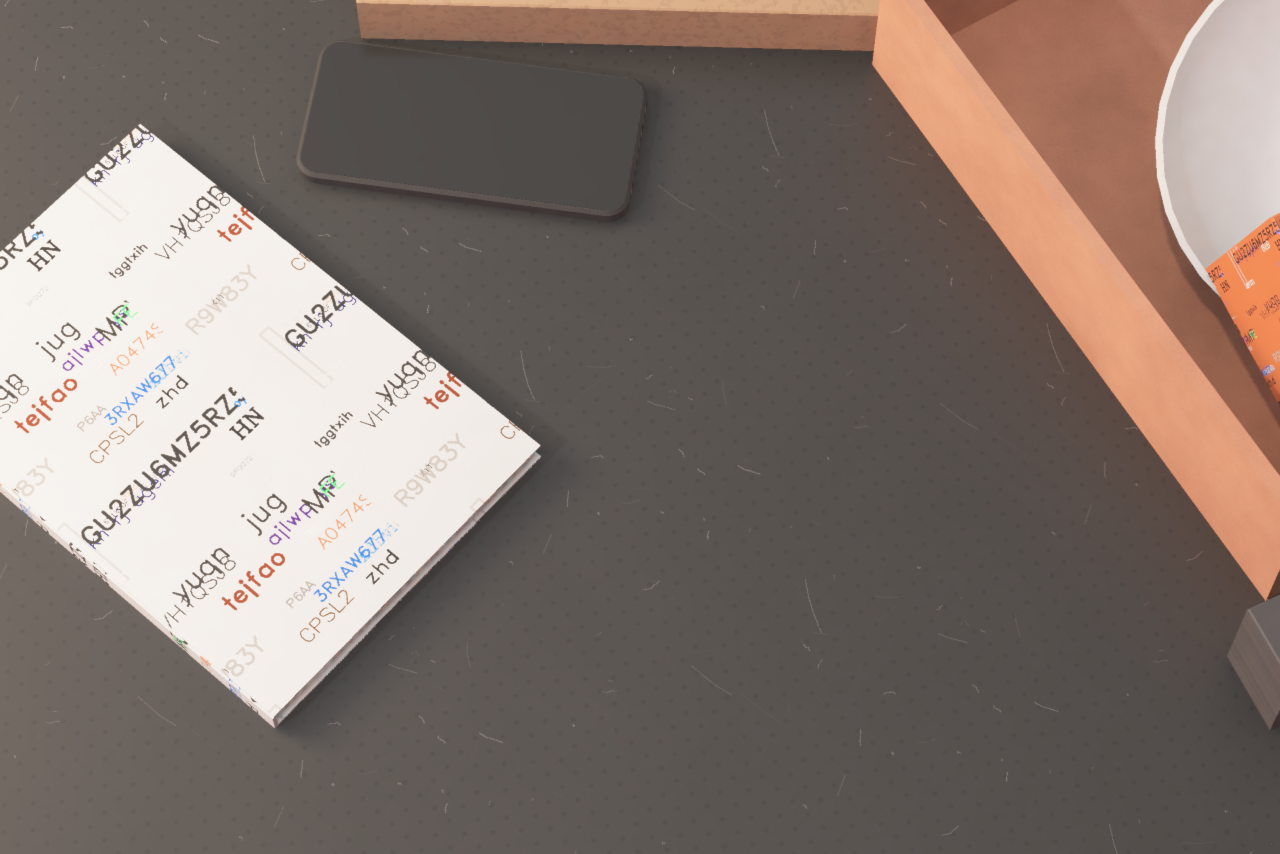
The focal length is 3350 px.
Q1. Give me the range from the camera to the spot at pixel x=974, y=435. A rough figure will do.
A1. 5 feet

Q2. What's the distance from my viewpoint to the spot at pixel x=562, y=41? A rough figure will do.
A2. 5 feet

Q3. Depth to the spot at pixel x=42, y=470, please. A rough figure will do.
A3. 5 feet

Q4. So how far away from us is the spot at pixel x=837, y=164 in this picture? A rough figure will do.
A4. 5 feet

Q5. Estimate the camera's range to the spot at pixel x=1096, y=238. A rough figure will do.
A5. 4 feet

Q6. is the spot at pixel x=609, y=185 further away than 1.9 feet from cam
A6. yes

